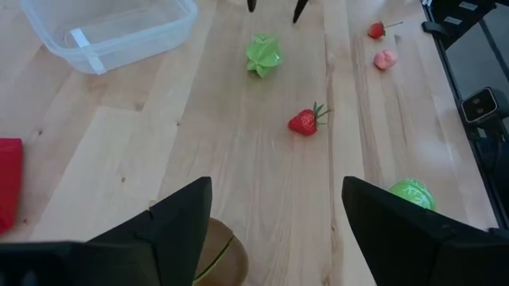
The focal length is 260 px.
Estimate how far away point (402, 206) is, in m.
0.076
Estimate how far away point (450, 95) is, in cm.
43.3
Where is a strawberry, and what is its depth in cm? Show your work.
Pixel: (303, 124)
Endpoints: (302, 111), (317, 128)
Apparent size = √((317 - 302)² + (128 - 111)²) = 23 px
Actual size ≈ 2.7 cm
Distance = focal length × actual size / apparent size = 260 × 2.7 / 23 = 30.5 cm
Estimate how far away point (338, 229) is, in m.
0.282
